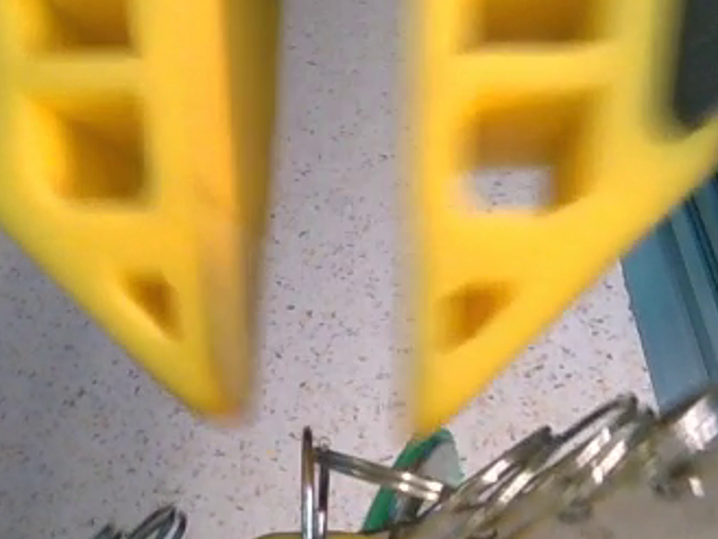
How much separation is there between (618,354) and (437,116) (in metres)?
0.312

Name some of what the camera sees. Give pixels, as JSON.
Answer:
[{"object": "thin ring", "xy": [310, 505]}]

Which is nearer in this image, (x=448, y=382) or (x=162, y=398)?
(x=448, y=382)

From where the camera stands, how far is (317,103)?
1.698 feet

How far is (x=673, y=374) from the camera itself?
354 mm

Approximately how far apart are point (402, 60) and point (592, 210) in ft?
1.568

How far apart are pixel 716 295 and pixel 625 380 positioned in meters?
0.068

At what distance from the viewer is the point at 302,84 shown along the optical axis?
535 millimetres

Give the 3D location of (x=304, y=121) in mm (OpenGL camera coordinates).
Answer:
(-33, 88, -507)

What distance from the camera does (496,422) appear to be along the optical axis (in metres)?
0.345

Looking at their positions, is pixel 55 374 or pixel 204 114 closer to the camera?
pixel 204 114

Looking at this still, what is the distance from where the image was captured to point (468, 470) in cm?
33.1

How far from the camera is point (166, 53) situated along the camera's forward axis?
6.9 centimetres

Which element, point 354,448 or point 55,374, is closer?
point 354,448

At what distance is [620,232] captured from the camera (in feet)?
0.229

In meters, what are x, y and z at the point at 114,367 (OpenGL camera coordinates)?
(-0.114, -0.046, -0.389)

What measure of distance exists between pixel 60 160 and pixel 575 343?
12.54 inches

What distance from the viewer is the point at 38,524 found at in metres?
0.336
